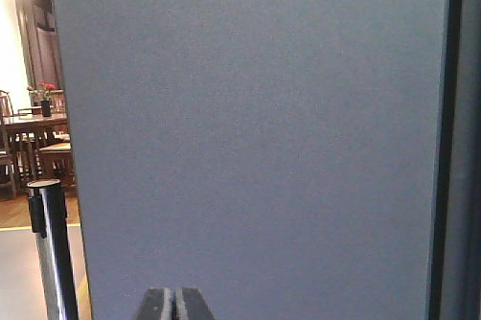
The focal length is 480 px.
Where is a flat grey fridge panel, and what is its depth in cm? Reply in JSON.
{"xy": [270, 133], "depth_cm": 47.6}
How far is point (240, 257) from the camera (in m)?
0.515
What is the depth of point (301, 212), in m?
0.498
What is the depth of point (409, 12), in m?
0.437
